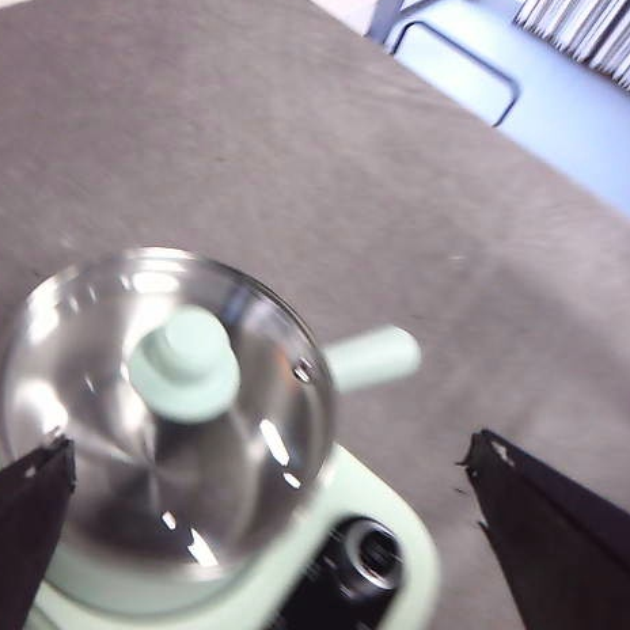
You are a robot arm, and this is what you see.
Fingertips to the lid at (186, 365): how far? Tell me briefly.
It's 13.7 cm.
